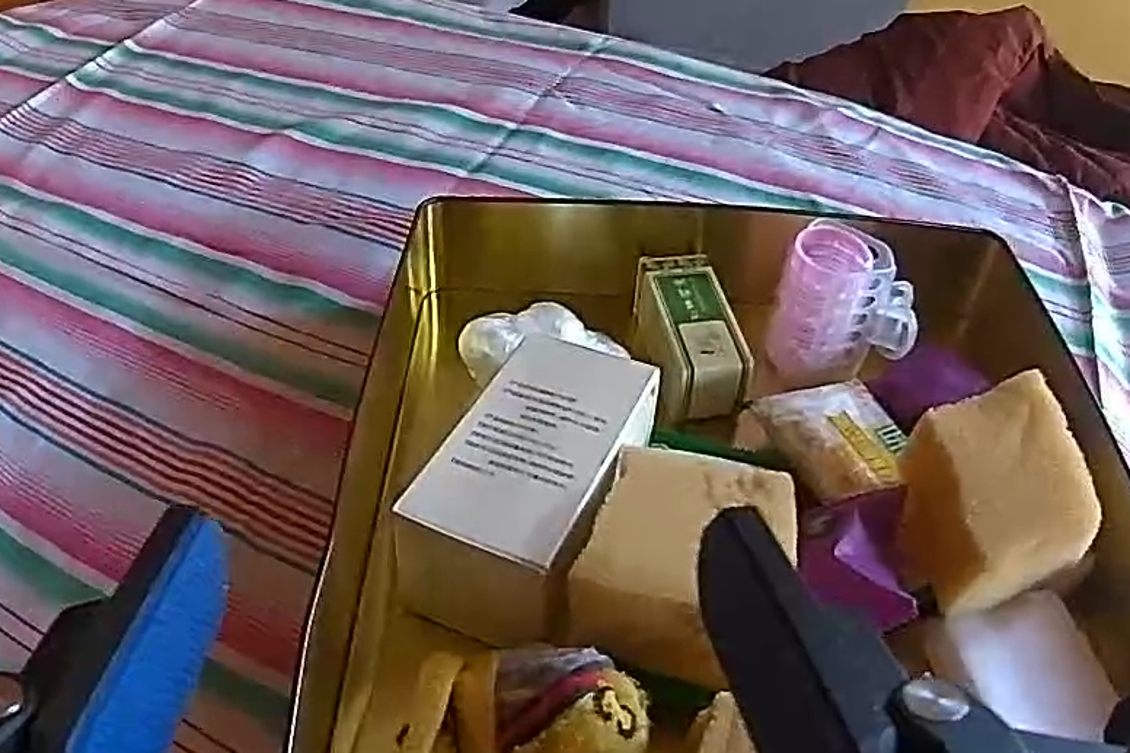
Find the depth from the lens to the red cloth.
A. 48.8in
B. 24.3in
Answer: B
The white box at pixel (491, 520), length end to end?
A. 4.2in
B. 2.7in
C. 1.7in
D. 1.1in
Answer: A
